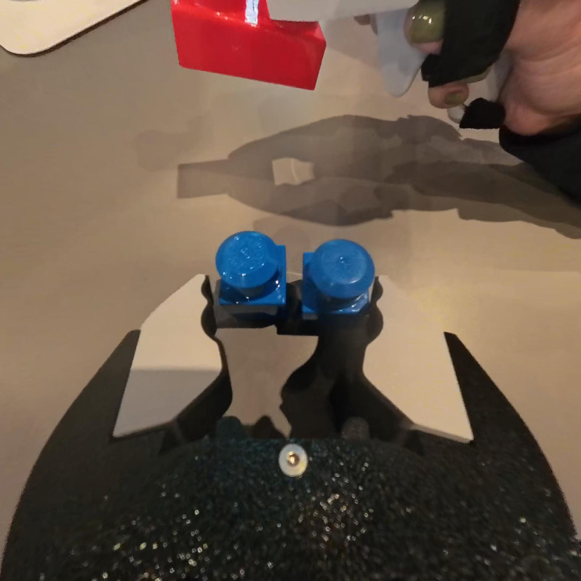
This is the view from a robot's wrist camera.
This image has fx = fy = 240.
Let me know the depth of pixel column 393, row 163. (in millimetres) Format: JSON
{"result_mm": 188}

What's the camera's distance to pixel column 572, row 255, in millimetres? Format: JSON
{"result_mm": 162}

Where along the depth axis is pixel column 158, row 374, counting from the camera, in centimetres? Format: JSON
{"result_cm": 7.1}

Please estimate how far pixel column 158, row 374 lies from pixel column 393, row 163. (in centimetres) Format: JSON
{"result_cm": 20.7}

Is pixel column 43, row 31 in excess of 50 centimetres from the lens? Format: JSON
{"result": false}

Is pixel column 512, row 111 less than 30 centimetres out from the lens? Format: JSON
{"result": true}

